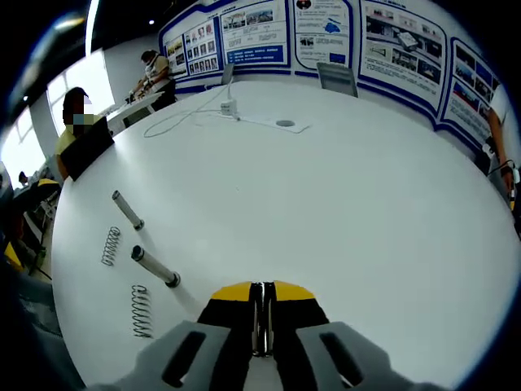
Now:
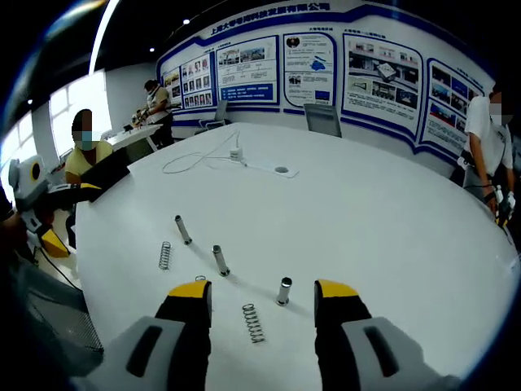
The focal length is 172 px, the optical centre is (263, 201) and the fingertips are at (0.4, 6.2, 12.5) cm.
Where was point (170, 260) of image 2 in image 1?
[116, 251]
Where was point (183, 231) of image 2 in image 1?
[128, 213]
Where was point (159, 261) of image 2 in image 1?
[103, 253]
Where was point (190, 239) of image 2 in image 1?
[141, 222]
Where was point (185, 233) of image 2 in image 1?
[131, 214]
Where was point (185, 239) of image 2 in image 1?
[133, 223]
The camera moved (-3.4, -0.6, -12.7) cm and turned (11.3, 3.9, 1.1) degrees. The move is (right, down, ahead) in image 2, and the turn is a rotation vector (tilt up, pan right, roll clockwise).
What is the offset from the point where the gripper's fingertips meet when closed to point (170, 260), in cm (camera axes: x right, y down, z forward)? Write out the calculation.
Same point in image 1: (116, 251)
Lens distortion: too large to triangulate
Depth: about 24.8 cm
Right of the camera: about -15.8 cm
Down from the camera: about 9.9 cm
Offset = (right, down, depth) - fingertips = (-15.8, 9.9, 24.8) - (0.4, 6.2, 12.5) = (-16.2, 3.7, 12.3) cm
Is that point where the fingertips would close? no
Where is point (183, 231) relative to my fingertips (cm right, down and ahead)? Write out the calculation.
Same point in image 1: (128, 213)
Lens distortion: too large to triangulate
Depth: about 26.4 cm
Right of the camera: about -13.5 cm
Down from the camera: about 5.1 cm
Offset = (right, down, depth) - fingertips = (-13.5, 5.1, 26.4) - (0.4, 6.2, 12.5) = (-13.9, -1.1, 13.9) cm
Is that point where the fingertips would close? no
